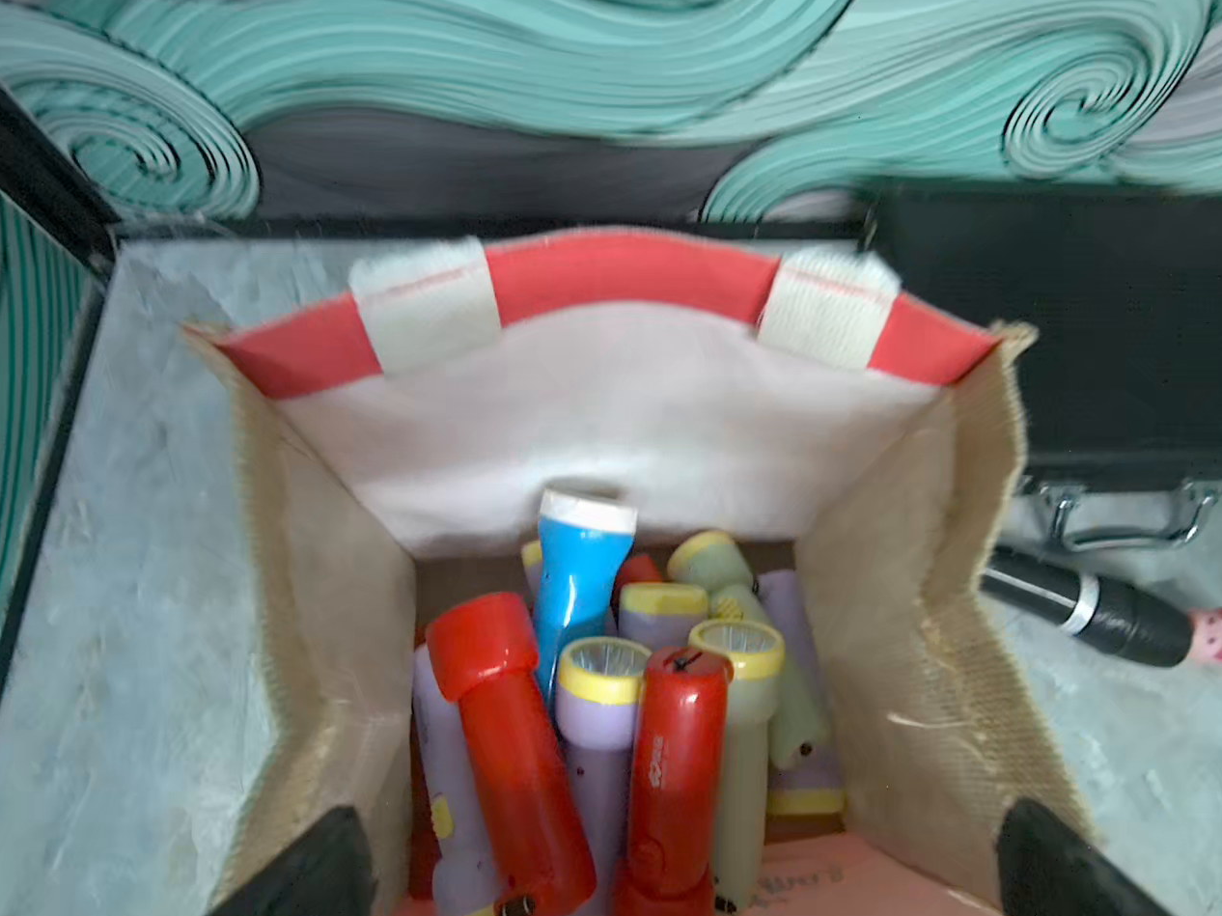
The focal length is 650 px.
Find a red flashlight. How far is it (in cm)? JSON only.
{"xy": [484, 647], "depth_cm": 28.7}
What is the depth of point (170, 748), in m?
0.347
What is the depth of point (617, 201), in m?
0.507
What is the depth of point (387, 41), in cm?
38.9
